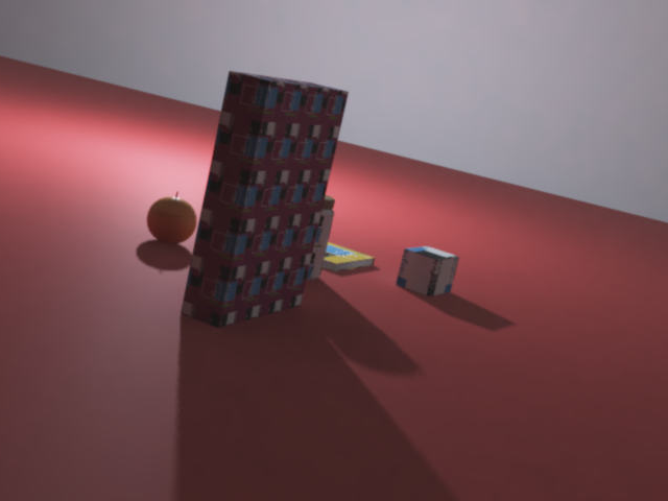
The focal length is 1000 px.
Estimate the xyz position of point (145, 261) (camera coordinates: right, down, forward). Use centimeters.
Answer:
(-26.2, 1.5, 138.2)

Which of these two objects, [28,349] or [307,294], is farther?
[307,294]

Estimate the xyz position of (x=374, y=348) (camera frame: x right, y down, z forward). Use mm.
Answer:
(49, 119, 1222)

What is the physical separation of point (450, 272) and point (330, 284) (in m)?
0.223

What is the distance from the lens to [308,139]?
122.0cm

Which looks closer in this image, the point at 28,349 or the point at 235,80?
the point at 28,349

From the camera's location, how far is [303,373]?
1.068 metres

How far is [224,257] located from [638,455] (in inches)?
19.49

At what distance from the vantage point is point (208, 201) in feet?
3.764

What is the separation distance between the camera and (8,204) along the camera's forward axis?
1.539 metres

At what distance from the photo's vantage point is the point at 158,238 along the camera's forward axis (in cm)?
150.4

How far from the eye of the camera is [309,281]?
4.881 feet

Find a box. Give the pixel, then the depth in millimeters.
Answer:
(262, 197), 1160 millimeters

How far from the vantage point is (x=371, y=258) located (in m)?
1.692

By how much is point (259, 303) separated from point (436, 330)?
278mm

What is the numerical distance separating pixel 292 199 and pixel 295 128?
0.307 ft

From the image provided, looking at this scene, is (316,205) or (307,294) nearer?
(316,205)

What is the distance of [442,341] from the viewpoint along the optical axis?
1322 millimetres
